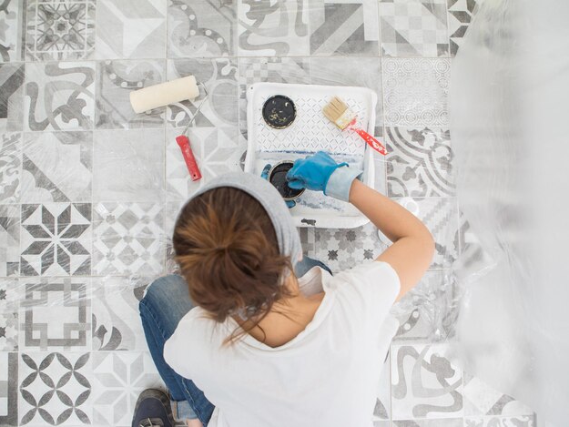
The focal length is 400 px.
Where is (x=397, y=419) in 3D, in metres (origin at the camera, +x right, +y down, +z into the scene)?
(0.28, 0.52, 1.01)

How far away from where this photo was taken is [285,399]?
53 centimetres

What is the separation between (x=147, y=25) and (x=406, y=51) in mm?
674

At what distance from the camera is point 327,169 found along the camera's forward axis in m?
0.77

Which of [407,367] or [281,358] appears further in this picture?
[407,367]

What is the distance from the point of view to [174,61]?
103 cm

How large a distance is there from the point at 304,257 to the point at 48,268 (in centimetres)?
64

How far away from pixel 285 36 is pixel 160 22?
322 millimetres

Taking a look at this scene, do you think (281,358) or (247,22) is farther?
(247,22)

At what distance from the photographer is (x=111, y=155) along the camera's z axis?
1.01 meters

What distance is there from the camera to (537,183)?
2.87 ft

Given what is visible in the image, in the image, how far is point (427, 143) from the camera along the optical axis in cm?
103

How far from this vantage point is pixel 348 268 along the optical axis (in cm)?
102

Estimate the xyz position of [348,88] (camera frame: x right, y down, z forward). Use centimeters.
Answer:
(15, -30, 95)

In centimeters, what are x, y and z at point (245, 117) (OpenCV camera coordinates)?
(-10, -24, 102)

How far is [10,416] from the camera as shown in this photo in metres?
0.99

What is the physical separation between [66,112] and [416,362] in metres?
1.09

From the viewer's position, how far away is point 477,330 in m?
0.98

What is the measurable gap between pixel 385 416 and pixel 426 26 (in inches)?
39.6

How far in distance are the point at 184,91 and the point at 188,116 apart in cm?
7

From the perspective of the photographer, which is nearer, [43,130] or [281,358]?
[281,358]
